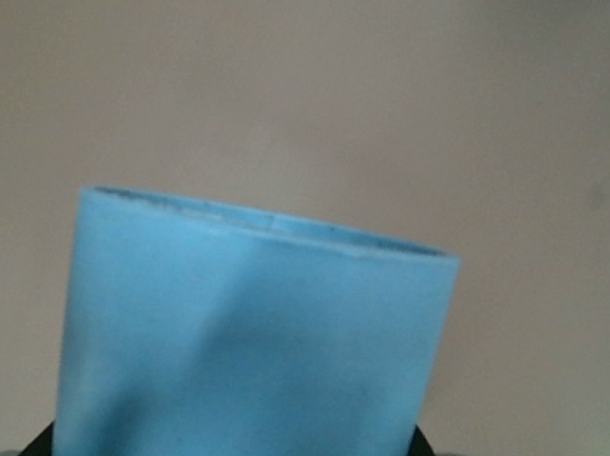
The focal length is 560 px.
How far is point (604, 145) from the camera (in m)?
0.469
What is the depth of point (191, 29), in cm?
50.7
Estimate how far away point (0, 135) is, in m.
0.588
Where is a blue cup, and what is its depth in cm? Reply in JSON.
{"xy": [247, 358], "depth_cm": 10.4}
